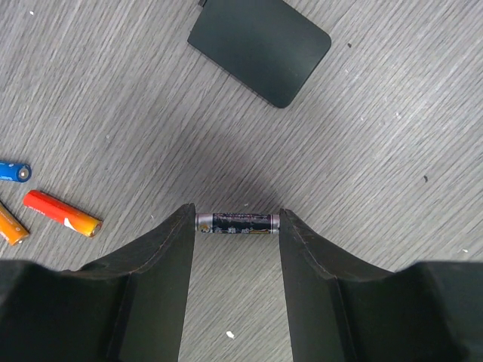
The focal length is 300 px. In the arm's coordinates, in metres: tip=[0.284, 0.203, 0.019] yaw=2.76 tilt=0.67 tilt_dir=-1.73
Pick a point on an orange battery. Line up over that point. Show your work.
Orange battery: pixel (39, 201)
Where the gripper would land: (238, 214)
Error right in the image ≈ -0.109 m
Error up in the image ≈ 0.004 m
Image right, in the arm's axes = (cos(yaw), sin(yaw)) = (cos(2.76), sin(2.76)) = (-0.928, 0.372)
Image up, in the arm's axes = (-sin(yaw), cos(yaw)) = (-0.372, -0.928)
Move = error right × image right + error up × image up = -0.109 × (-0.928, 0.372) + 0.004 × (-0.372, -0.928) = (0.100, -0.044) m
Goal = tip + move = (0.284, 0.203) + (0.100, -0.044) = (0.384, 0.159) m
Length of the move = √(0.100² + (-0.044)²) = 0.109 m
Lined up before moving (within 0.02 m)? 0.109 ≥ 0.02, so no
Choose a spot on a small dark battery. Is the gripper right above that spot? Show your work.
Small dark battery: pixel (208, 222)
Where the gripper would land: (238, 214)
Error right in the image ≈ -0.015 m
Error up in the image ≈ -0.004 m
Image right, in the arm's axes = (cos(yaw), sin(yaw)) = (cos(2.76), sin(2.76)) = (-0.928, 0.372)
Image up, in the arm's axes = (-sin(yaw), cos(yaw)) = (-0.372, -0.928)
Move = error right × image right + error up × image up = -0.015 × (-0.928, 0.372) + (-0.004) × (-0.372, -0.928) = (0.015, -0.002) m
Goal = tip + move = (0.284, 0.203) + (0.015, -0.002) = (0.299, 0.201) m
Length of the move = √(0.015² + (-0.002)²) = 0.015 m
Lined up (within 0.02 m)? 0.015 < 0.02, so yes
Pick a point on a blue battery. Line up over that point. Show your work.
Blue battery: pixel (19, 173)
Where the gripper would land: (238, 214)
Error right in the image ≈ -0.120 m
Error up in the image ≈ 0.019 m
Image right, in the arm's axes = (cos(yaw), sin(yaw)) = (cos(2.76), sin(2.76)) = (-0.928, 0.372)
Image up, in the arm's axes = (-sin(yaw), cos(yaw)) = (-0.372, -0.928)
Move = error right × image right + error up × image up = -0.120 × (-0.928, 0.372) + 0.019 × (-0.372, -0.928) = (0.104, -0.062) m
Goal = tip + move = (0.284, 0.203) + (0.104, -0.062) = (0.388, 0.141) m
Length of the move = √(0.104² + (-0.062)²) = 0.121 m
Lined up before moving (within 0.02 m)? 0.121 ≥ 0.02, so no
